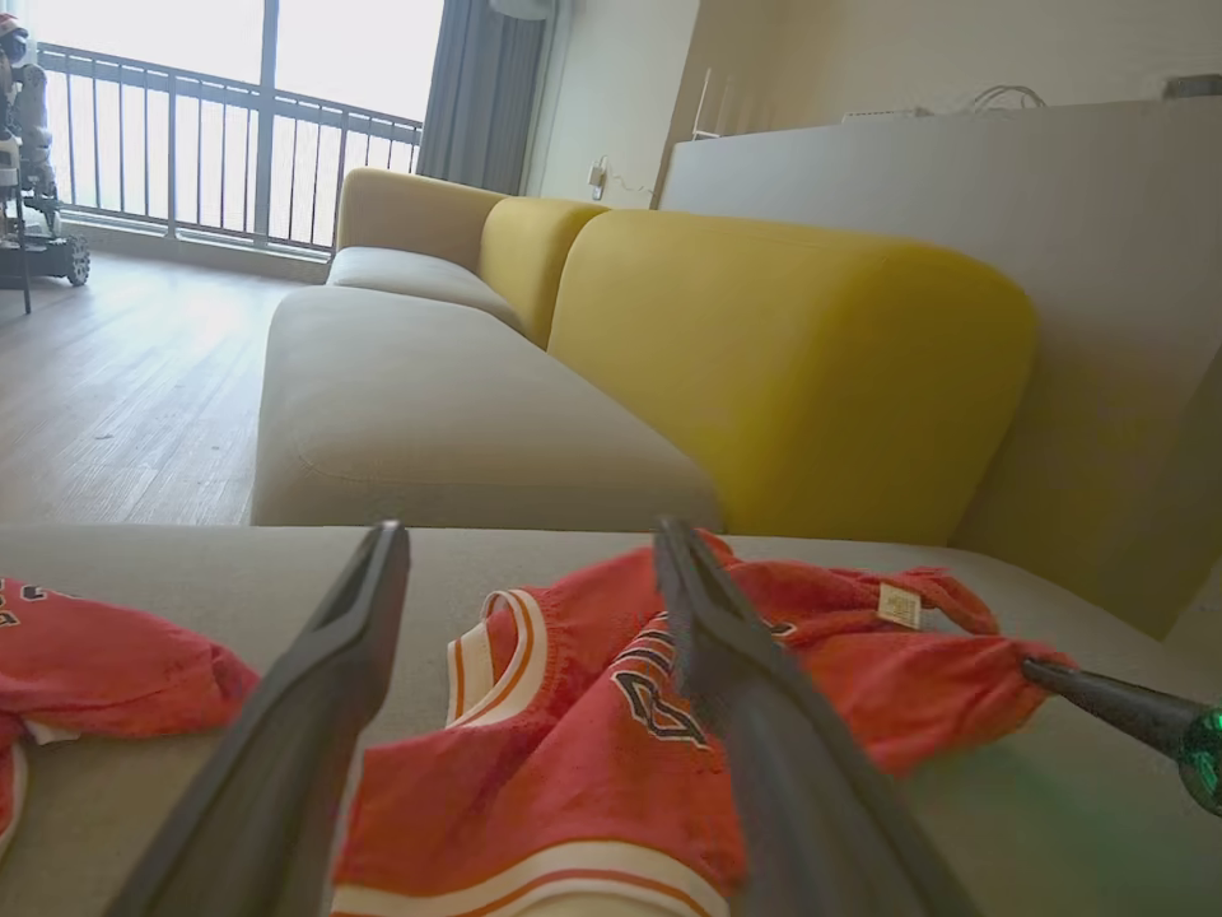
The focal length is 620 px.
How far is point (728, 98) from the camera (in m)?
1.704
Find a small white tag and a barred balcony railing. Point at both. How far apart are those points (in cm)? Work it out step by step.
Small white tag: at (898, 603), depth ~ 40.8 cm
Barred balcony railing: at (190, 150), depth ~ 292.8 cm
Difference in the image plane ~ 235.2 cm
Depth difference = 292.8 - 40.8 = 252.0 cm
Distance = sqrt(difference in the image plane**2 + depth difference**2) = sqrt(235.2**2 + 252.0**2) = 344.7 cm
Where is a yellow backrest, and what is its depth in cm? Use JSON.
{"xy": [812, 348], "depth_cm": 73.8}
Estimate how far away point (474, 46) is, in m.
2.934
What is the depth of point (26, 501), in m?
1.011
